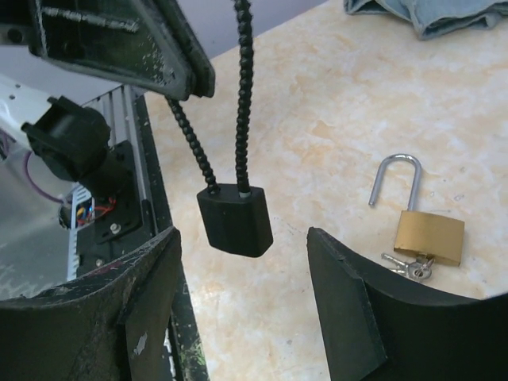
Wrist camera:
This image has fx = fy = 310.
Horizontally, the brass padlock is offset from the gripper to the right.
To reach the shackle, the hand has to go right.
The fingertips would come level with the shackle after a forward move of 18.9 centimetres.
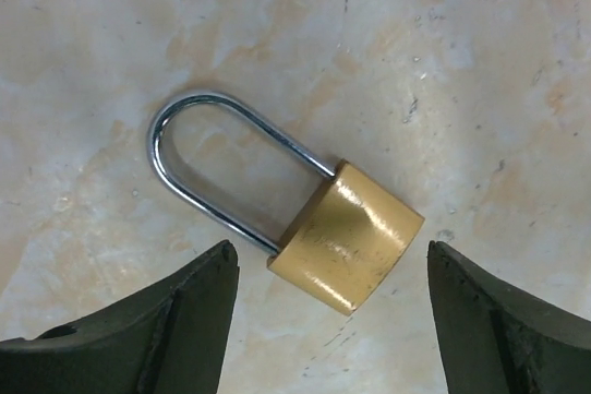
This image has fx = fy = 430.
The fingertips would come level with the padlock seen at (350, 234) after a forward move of 2.2 centimetres.
